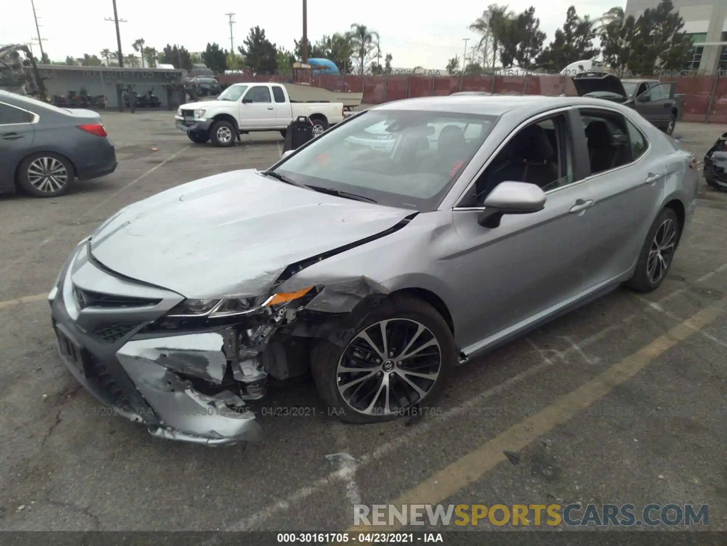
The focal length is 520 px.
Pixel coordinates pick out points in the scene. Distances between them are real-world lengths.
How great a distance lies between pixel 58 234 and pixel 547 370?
5.41 metres

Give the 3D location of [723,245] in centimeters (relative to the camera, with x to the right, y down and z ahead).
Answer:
(416, -32, 595)

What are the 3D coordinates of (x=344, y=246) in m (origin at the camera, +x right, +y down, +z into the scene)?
(-0.09, -0.12, 2.40)

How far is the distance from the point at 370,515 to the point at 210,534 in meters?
0.66

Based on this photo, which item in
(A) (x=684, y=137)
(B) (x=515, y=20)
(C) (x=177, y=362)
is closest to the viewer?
(C) (x=177, y=362)

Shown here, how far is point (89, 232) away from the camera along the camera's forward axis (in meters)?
5.93

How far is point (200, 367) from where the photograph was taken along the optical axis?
2158mm

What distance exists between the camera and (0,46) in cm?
1593

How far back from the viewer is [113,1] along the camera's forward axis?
45.4 meters

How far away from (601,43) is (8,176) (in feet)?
127

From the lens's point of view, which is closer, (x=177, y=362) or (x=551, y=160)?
(x=177, y=362)

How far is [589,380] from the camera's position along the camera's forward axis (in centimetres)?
323

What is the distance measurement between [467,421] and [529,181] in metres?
1.55

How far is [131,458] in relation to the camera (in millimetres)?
2439

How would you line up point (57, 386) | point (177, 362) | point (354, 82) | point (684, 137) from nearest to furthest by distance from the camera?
point (177, 362)
point (57, 386)
point (684, 137)
point (354, 82)

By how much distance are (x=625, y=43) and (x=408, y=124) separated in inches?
1497

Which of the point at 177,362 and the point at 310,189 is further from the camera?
the point at 310,189

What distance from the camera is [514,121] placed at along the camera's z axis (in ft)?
10.1

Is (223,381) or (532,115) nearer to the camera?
(223,381)

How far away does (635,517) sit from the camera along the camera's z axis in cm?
221

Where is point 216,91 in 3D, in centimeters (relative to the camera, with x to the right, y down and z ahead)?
(-1111, -1366, 3900)

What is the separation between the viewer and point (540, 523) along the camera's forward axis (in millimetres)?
2178

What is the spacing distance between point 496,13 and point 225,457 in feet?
169
